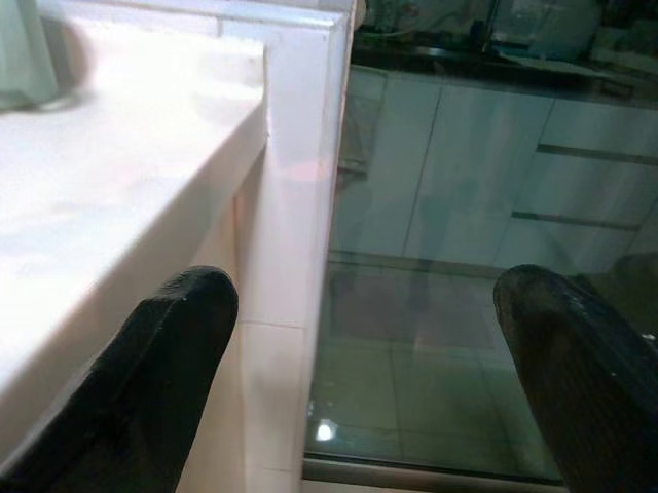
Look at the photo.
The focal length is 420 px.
[request] Does the point at <122, 102> lie beyond 0.41 m of the camera?
[1] No [2] Yes
[reply] 1
[request] Does the point at <43, 53> lie beyond 0.1 m of the camera?
[1] No [2] Yes
[reply] 2
[request] Does the point at <193, 289> lie beyond 0.05 m of the camera?
[1] Yes [2] No
[reply] 1
[request] Does the point at <350, 418> lie beyond 0.52 m of the camera?
[1] No [2] Yes
[reply] 2
[request] Does the point at <296, 74> lie beyond 0.1 m of the camera?
[1] No [2] Yes
[reply] 2
[request] Does the point at <177, 450> lie beyond 0.037 m of the camera?
[1] Yes [2] No
[reply] 1
[request] Could you estimate how far the point at <253, 213> is from the camera?
[1] 0.372 m [2] 0.588 m
[reply] 1
[request] what's the real distance the point at <253, 213> to the point at <193, 289>
[1] 0.296 m [2] 0.645 m
[reply] 1
